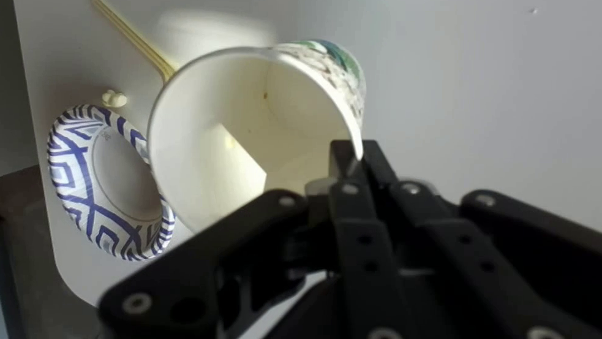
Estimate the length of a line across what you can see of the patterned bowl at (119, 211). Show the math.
Physical size ≈ 14.7 cm
Opposite edges: (77, 106), (136, 260)
Size in pixels = sqrt((136 - 77)^2 + (260 - 106)^2) = 165 px
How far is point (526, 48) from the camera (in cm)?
23.9
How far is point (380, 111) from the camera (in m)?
0.291
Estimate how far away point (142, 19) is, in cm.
36.1
